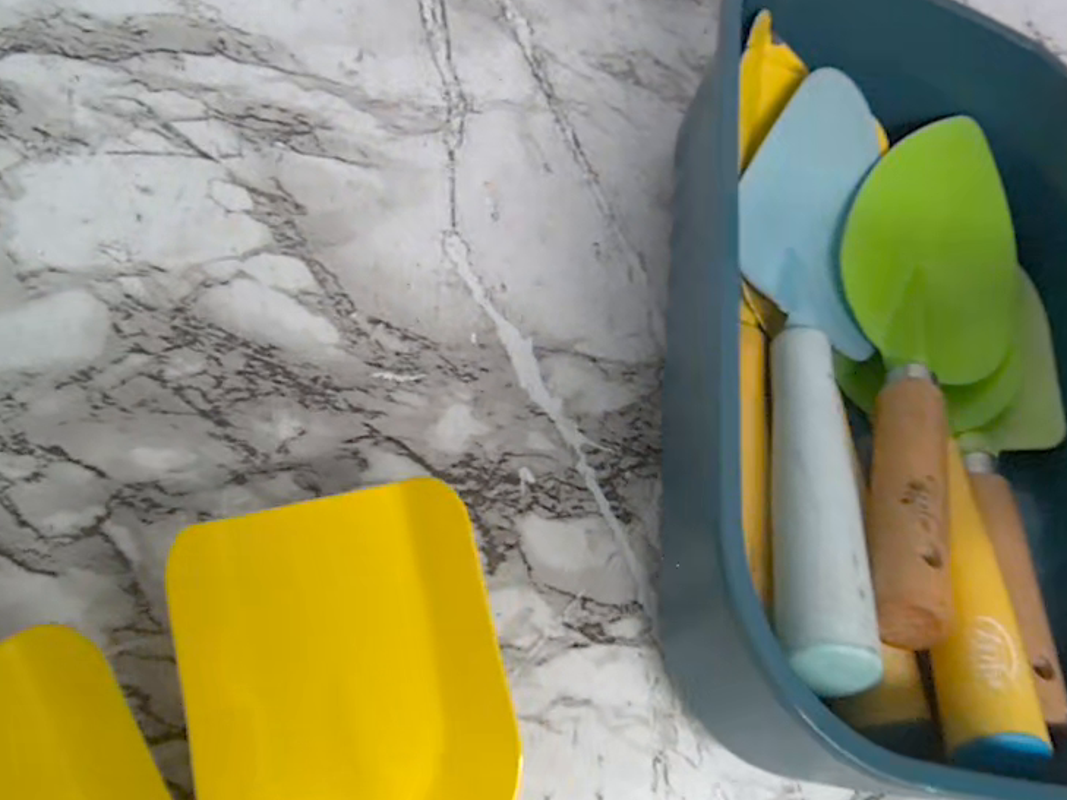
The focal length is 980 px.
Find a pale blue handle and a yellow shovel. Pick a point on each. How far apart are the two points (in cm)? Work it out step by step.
Pale blue handle: pixel (830, 642), depth ~ 22.5 cm
Yellow shovel: pixel (332, 619), depth ~ 21.4 cm
Offset in the image plane ~ 11.0 cm
Depth offset = 22.5 - 21.4 = 1.1 cm
Straight-line distance = sqrt(offset in the image plane**2 + depth offset**2) = sqrt(11.0**2 + 1.1**2) = 11.1 cm
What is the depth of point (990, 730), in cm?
23.4
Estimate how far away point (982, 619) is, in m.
0.25
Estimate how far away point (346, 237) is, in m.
0.27
